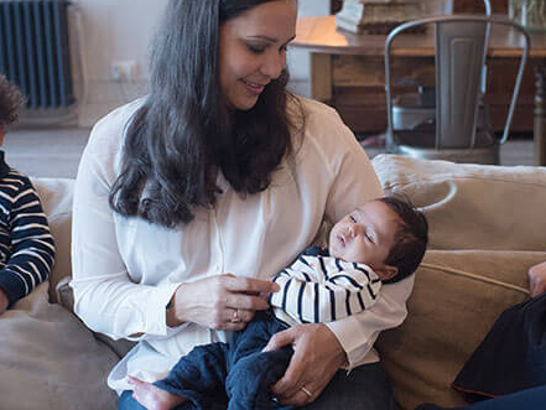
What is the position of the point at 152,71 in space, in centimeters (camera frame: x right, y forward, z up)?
(-19, 174, 21)

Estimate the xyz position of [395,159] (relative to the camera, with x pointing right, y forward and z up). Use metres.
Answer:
(0.24, 2.18, 0.09)

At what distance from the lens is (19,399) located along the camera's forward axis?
5.88 feet

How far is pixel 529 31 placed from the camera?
3.82 meters

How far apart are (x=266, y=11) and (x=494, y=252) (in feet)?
2.06

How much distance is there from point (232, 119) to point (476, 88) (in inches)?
70.5

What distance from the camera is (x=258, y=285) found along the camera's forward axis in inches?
65.9

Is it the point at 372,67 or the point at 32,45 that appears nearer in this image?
the point at 372,67

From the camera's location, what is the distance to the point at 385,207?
1.73 meters

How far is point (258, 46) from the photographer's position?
1.66m

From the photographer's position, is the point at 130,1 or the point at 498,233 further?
the point at 130,1

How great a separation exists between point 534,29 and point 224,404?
257cm

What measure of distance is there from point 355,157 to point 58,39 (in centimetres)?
425

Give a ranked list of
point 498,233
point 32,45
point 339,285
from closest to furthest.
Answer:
point 339,285 → point 498,233 → point 32,45

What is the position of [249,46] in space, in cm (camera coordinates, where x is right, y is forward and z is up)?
(-3, 166, 24)

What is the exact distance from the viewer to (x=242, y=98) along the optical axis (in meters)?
1.72

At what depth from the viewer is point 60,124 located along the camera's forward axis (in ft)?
19.7

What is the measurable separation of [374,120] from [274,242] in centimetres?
383

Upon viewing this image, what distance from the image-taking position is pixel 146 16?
5.95m

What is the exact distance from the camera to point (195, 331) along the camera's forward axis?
5.66 ft

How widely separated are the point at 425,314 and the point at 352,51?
175cm

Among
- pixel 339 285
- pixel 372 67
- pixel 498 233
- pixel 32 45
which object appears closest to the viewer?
pixel 339 285
